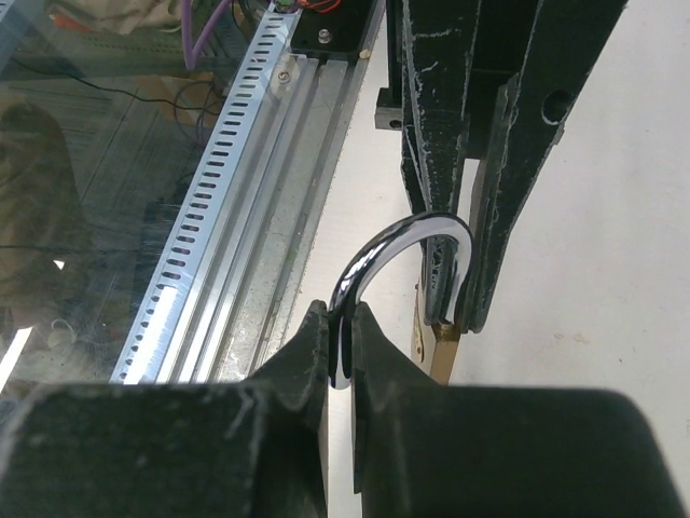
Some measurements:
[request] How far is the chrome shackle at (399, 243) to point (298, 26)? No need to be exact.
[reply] 383 millimetres
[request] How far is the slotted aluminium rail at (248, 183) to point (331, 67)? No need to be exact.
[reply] 141 millimetres
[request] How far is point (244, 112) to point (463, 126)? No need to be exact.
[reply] 316 millimetres
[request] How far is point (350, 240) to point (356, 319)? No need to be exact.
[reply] 213 millimetres
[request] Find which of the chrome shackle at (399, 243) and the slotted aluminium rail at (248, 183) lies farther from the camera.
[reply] The slotted aluminium rail
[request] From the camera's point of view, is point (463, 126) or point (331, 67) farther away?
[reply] Point (331, 67)
